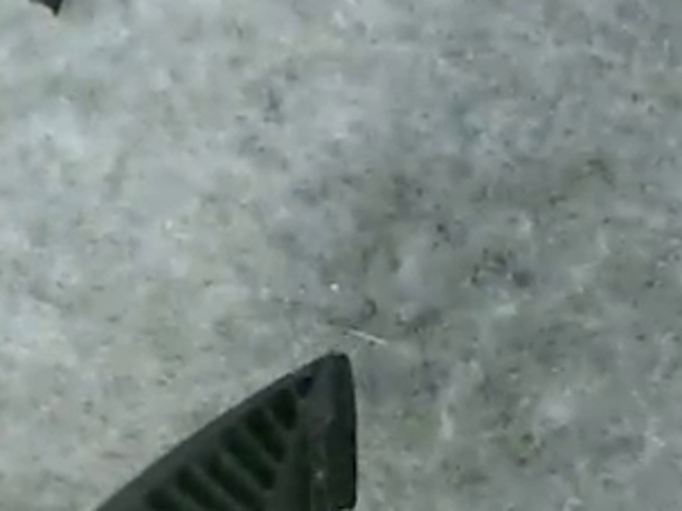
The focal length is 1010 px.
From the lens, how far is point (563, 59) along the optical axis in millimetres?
146

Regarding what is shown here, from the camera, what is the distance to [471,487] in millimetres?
145

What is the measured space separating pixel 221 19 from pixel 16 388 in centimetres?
6.0

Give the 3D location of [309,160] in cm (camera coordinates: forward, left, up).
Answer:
(14.8, 0.5, 1.4)

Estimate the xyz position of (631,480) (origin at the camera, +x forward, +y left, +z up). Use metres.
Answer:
(0.144, -0.042, -0.033)

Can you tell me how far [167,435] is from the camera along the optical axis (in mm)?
148

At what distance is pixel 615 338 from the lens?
0.145 m

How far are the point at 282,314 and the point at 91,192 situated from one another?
0.032 meters

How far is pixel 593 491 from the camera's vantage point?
0.474 ft

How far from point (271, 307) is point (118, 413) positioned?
1.03 inches

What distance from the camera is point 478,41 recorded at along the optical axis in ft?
0.481

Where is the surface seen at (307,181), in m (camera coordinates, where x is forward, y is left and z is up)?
(0.148, 0.005, 0.011)

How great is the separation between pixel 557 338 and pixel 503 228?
0.018 metres

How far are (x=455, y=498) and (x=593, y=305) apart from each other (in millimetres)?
34

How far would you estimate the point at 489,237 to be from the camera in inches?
5.75

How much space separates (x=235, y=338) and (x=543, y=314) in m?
0.045

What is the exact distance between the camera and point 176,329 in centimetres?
14.9

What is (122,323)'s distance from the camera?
0.149m
